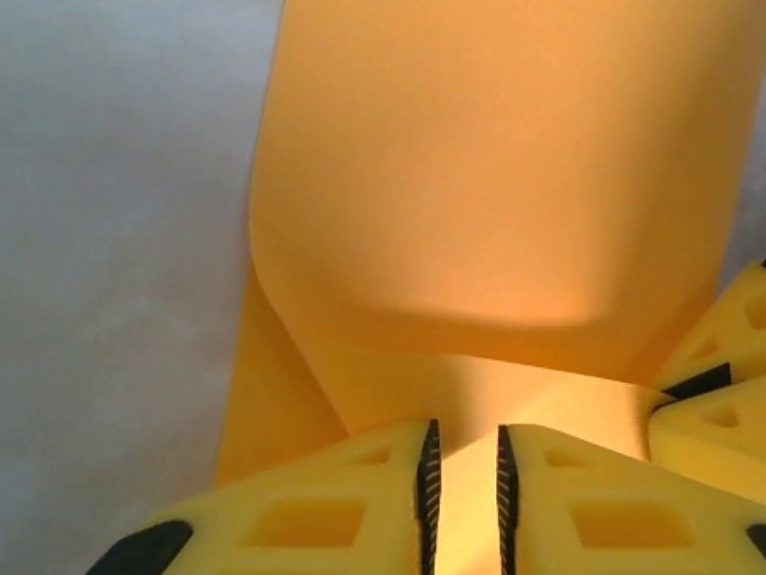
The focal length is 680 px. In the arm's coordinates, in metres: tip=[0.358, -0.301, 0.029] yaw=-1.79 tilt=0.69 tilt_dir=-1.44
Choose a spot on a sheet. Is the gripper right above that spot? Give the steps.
Sheet: pixel (528, 100)
Spot straight below the gripper: (421, 417)
Offset right in the picture ≈ 0.019 m
Offset up in the picture ≈ 0.047 m
Picture right, in the arm's axes = (cos(yaw), sin(yaw)) = (cos(-1.79), sin(-1.79)) = (-0.217, -0.976)
Picture up, in the arm's axes = (-sin(yaw), cos(yaw)) = (0.976, -0.217)
Move = offset right · picture right + offset up · picture up = 0.019 · (-0.217, -0.976) + 0.047 · (0.976, -0.217) = (0.042, -0.029) m
Target = tip + move = (0.358, -0.301) + (0.042, -0.029) = (0.400, -0.330) m
Distance to move = √(0.042² + (-0.029)²) = 0.051 m
Lined up (within 0.02 m)? 0.051 ≥ 0.02, so no
